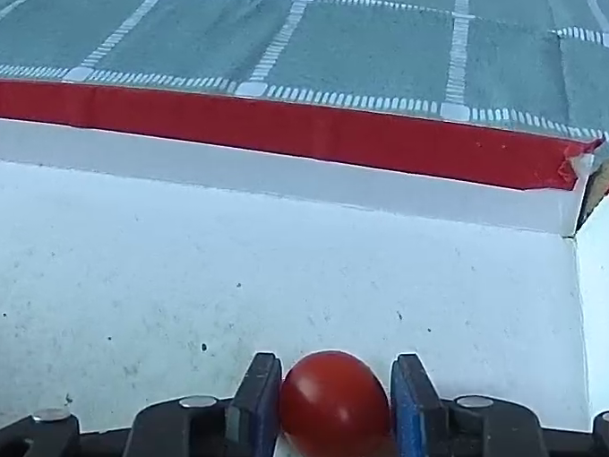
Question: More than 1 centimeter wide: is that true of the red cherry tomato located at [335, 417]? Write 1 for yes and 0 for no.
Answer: 1

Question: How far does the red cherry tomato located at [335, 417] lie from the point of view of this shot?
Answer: Approximately 126 millimeters

